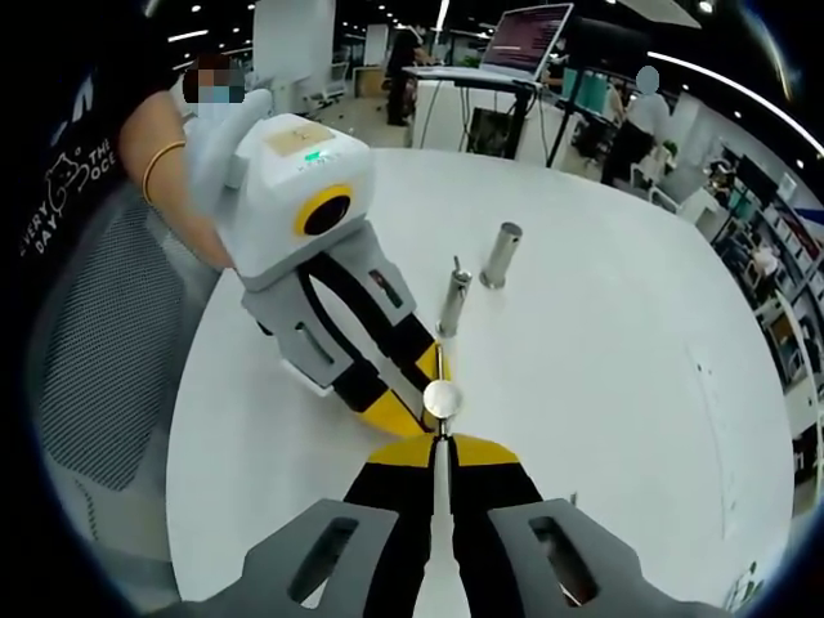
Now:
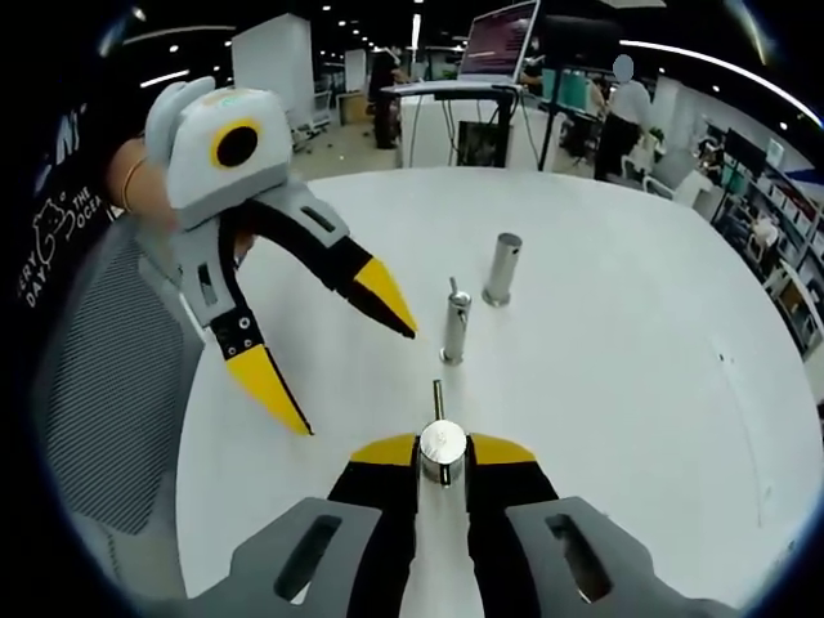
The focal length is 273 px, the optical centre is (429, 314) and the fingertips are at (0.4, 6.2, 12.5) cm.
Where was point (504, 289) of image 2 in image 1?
[500, 273]
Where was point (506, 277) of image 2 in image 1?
[504, 263]
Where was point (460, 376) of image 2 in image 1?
[453, 348]
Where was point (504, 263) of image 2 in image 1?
[504, 250]
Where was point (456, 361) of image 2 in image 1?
[450, 333]
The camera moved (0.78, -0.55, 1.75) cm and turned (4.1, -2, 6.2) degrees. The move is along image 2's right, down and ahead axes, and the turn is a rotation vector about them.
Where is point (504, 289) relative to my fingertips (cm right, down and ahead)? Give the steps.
In image 1: (500, 273)
Lens distortion: small
Corrected for the turn = (500, 273) rotated by (-4.1, 2, -6.2) degrees = (506, 285)
Disparity in y = 285 − 289 = -4 px, too small to triangulate
Depth ≈ 22.7 cm
Right of the camera ≈ 6.4 cm
Down from the camera ≈ -2.1 cm
Offset = (right, down, depth) − fingertips = (6.4, -2.1, 22.7) − (0.4, 6.2, 12.5) = (6.0, -8.3, 10.2) cm
Would the fingertips close on that exact spot? no
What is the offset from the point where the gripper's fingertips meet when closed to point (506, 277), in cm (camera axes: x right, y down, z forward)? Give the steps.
In image 1: (504, 263)
Lens distortion: small
Corrected for the turn = (504, 263) rotated by (-4.1, 2, -6.2) degrees = (508, 274)
Disparity in y = 274 − 277 = -3 px, too small to triangulate
Depth ≈ 21.7 cm
Right of the camera ≈ 6.3 cm
Down from the camera ≈ -3.0 cm
Offset = (right, down, depth) − fingertips = (6.3, -3.0, 21.7) − (0.4, 6.2, 12.5) = (5.9, -9.2, 9.2) cm
Would the fingertips close on that exact spot? no
